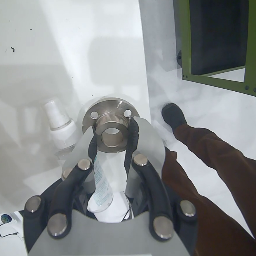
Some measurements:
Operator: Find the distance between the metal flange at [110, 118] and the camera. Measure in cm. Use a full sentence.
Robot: The metal flange at [110, 118] sits 12.2 centimetres from the camera.
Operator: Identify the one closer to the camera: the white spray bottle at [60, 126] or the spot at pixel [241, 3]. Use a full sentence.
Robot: Out of the white spray bottle at [60, 126] and the spot at pixel [241, 3], closest to the camera is the white spray bottle at [60, 126].
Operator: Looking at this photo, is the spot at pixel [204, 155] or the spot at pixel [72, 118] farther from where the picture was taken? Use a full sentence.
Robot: Comparing the spot at pixel [204, 155] with the spot at pixel [72, 118], the object at greater depth is the spot at pixel [204, 155].
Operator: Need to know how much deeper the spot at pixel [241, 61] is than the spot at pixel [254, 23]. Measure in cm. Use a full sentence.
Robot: The front-to-back separation from the spot at pixel [254, 23] back to the spot at pixel [241, 61] is 34.3 centimetres.
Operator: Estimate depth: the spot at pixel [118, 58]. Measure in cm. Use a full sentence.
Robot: The depth of the spot at pixel [118, 58] is 13.0 centimetres.
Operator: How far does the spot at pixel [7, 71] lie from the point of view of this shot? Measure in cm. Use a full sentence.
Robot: Judging by eye, the spot at pixel [7, 71] is 11.7 centimetres from the camera.
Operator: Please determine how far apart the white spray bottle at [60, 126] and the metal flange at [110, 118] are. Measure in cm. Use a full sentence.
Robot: The actual distance between the white spray bottle at [60, 126] and the metal flange at [110, 118] is close to 5.4 centimetres.
